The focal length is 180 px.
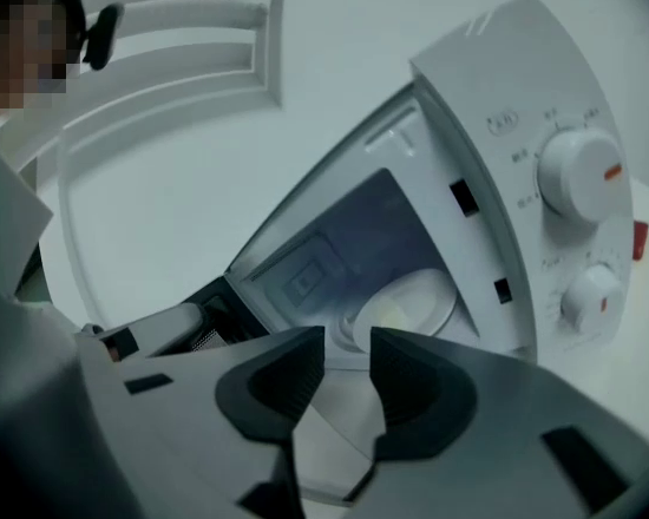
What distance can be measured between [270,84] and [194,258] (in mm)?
924

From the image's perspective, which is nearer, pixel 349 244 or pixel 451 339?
pixel 451 339

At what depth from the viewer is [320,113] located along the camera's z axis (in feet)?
1.890

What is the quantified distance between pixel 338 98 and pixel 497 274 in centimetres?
72.1

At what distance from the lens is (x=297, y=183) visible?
0.429 ft

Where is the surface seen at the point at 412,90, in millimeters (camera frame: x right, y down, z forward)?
(47, -92, 65)

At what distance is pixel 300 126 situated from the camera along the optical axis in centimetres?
69.2

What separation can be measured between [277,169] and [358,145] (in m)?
0.655

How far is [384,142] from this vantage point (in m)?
0.090

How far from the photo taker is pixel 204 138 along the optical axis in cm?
52.3

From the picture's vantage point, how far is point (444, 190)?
0.283 feet

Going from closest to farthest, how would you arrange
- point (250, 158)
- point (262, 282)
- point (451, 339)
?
point (451, 339)
point (262, 282)
point (250, 158)

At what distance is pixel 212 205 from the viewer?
511 mm

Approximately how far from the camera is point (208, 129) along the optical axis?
0.535 meters

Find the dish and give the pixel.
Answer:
(408,300)

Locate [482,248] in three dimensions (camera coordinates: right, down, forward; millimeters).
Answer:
(100, -5, 89)

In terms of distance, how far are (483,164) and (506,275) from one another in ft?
0.278

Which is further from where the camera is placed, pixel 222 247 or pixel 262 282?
pixel 222 247
